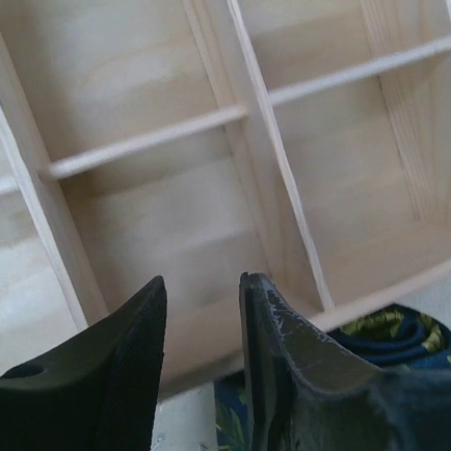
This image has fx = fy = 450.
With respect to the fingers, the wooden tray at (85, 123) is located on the left.
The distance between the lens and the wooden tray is 17.8 cm.
